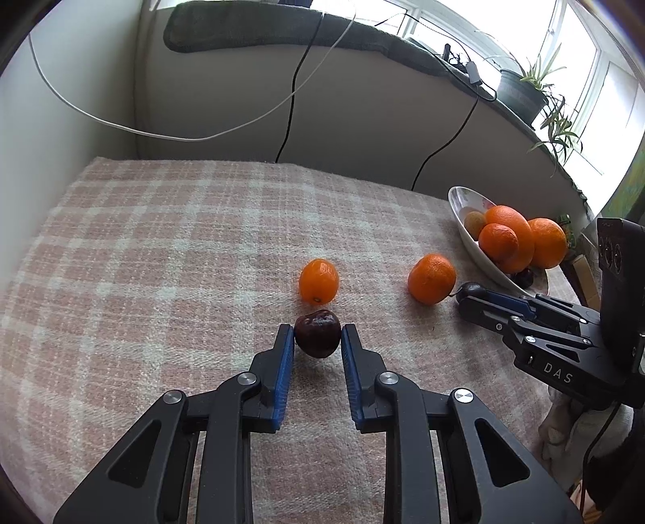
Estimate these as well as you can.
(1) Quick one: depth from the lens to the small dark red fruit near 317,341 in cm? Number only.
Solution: 11.6
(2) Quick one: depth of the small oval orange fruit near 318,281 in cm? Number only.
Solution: 14.2
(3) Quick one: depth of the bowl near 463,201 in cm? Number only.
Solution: 27.0
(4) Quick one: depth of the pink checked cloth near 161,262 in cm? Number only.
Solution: 13.8
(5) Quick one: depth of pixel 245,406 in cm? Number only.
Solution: 6.9
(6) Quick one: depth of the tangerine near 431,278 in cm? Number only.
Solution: 15.5
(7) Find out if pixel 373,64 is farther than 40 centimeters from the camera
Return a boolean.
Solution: False
